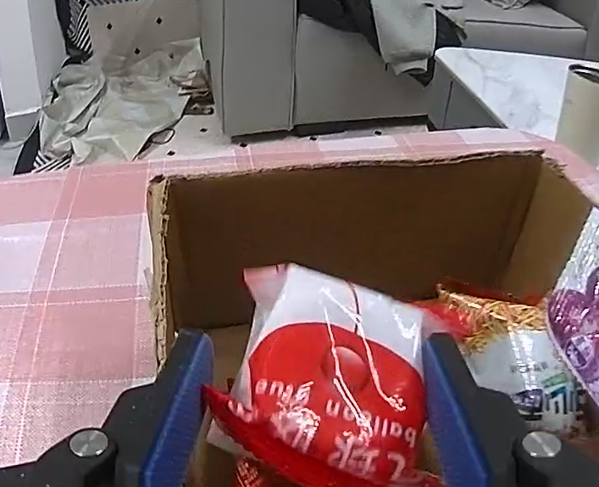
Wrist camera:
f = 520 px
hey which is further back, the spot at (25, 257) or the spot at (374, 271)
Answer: the spot at (25, 257)
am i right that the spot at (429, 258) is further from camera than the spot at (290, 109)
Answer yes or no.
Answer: no
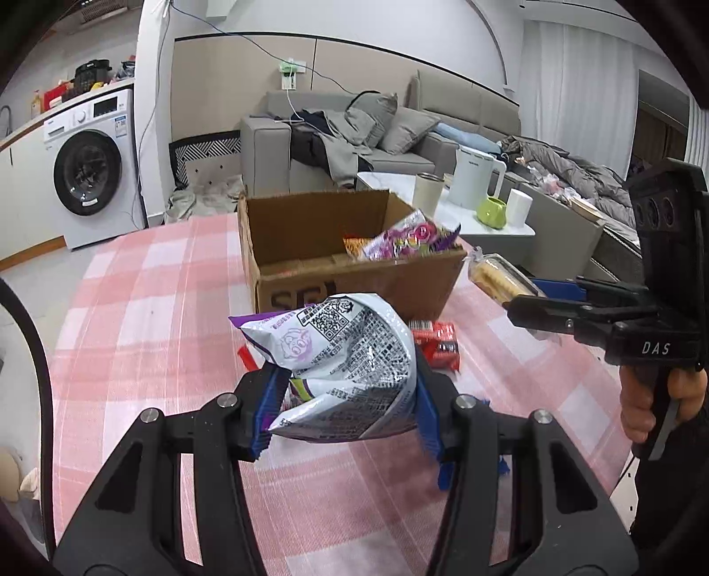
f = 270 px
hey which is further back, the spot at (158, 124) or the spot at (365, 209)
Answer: the spot at (158, 124)
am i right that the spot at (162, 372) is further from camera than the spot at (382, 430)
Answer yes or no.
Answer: yes
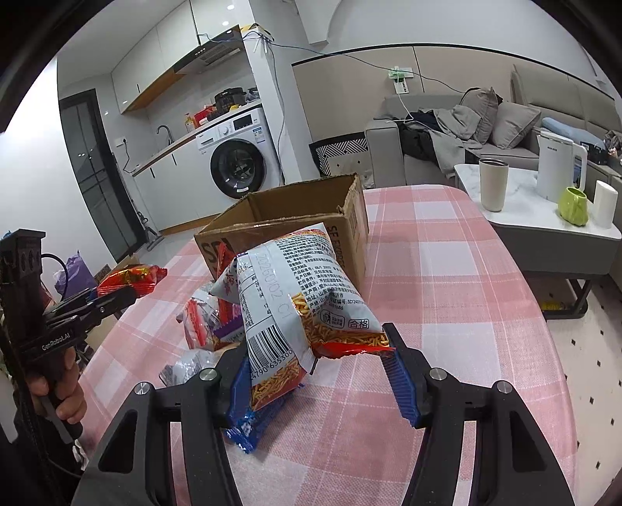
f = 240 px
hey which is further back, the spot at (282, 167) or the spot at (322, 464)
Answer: the spot at (282, 167)
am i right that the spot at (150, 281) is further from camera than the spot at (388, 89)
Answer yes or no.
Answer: no
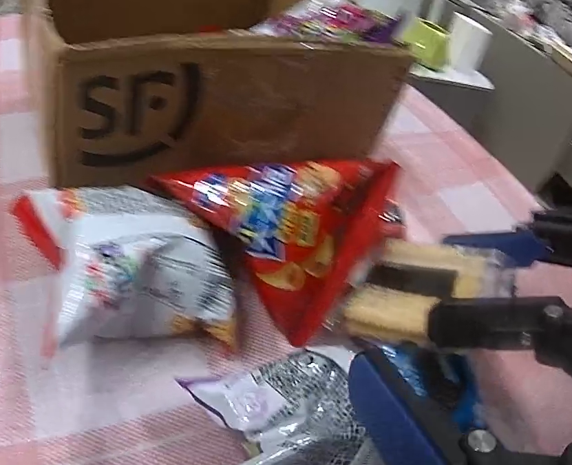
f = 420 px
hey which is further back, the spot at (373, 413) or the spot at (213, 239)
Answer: the spot at (213, 239)
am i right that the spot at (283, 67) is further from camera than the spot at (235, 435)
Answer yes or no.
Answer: yes
